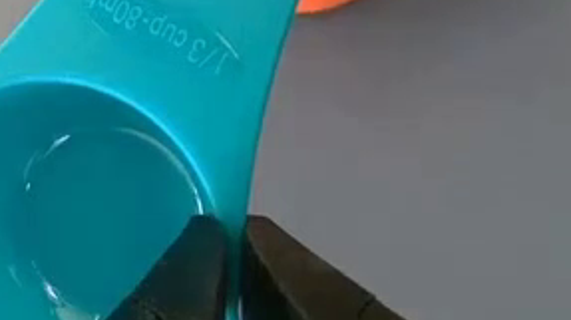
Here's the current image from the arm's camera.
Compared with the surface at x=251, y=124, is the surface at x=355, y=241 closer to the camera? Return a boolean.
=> false
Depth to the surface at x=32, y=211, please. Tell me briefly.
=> Looking through the camera, the surface at x=32, y=211 is about 117 millimetres away.
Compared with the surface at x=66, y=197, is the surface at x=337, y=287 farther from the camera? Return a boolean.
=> false
